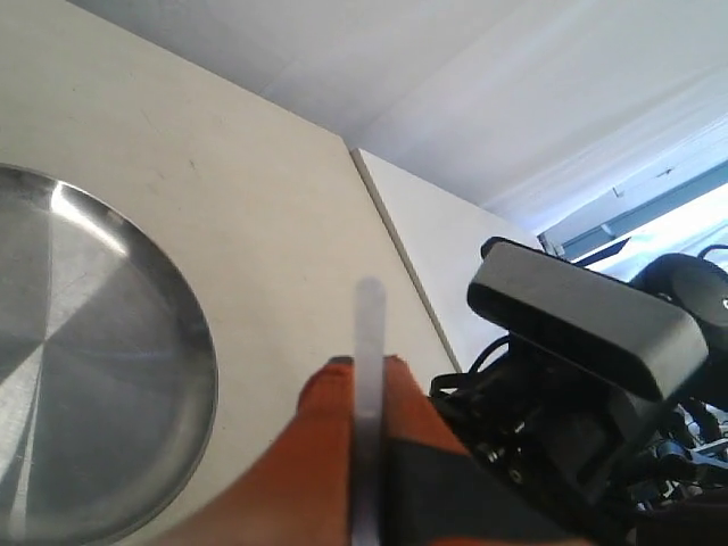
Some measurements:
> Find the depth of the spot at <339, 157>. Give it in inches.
around 40.0 inches
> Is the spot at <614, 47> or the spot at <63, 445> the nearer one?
the spot at <63, 445>
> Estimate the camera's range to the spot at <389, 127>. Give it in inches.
around 48.6 inches
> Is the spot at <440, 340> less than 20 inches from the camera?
nope
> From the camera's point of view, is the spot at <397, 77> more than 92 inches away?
nope
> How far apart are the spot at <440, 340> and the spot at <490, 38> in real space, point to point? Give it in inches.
around 23.8 inches
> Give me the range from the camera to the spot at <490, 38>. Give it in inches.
around 43.5 inches
